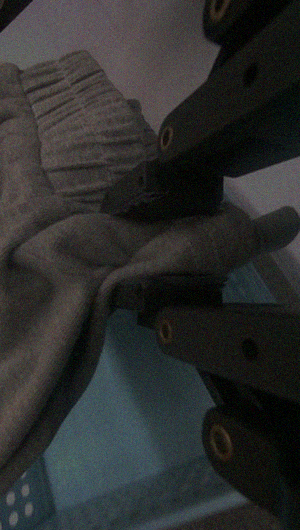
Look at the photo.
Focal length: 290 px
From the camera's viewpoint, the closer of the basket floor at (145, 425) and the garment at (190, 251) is the garment.
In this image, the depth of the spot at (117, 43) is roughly 415 millimeters.
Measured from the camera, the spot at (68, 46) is 464 millimeters away.
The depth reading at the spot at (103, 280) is 93 millimeters.
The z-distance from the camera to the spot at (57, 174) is 122 millimeters.
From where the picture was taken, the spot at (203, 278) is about 85 millimeters away.
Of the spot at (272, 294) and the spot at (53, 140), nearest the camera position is the spot at (53, 140).
